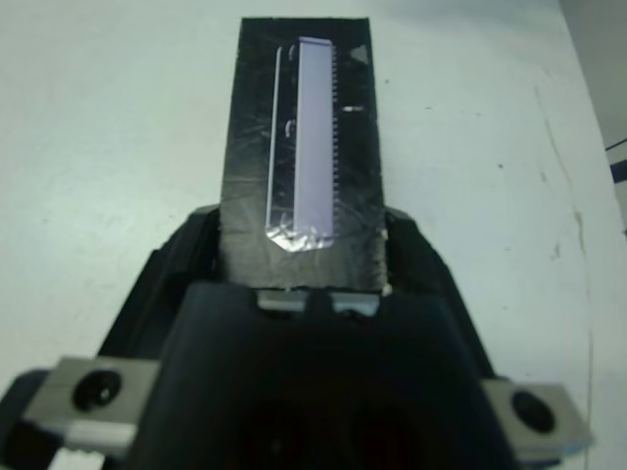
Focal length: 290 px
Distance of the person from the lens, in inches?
There isn't a person in this view.
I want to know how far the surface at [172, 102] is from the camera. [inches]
6.7 inches
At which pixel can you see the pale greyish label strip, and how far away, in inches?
[312, 136], 4.1 inches
